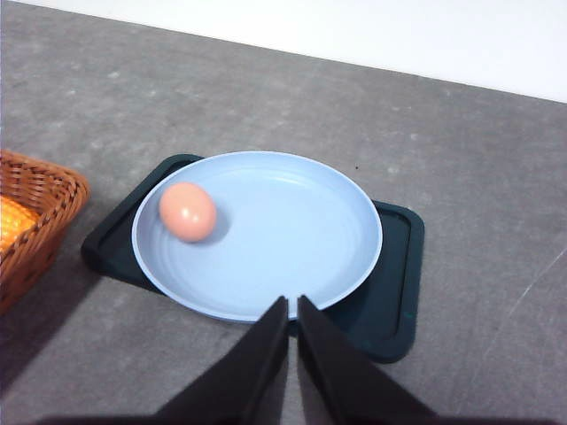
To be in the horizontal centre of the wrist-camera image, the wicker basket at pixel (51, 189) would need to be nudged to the right.
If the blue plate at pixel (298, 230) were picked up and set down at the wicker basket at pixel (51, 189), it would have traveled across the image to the left.
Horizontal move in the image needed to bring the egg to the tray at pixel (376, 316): right.
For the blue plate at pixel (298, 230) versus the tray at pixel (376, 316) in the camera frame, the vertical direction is up.
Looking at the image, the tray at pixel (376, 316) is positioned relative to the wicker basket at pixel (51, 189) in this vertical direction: down.
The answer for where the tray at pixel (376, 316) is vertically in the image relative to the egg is down.
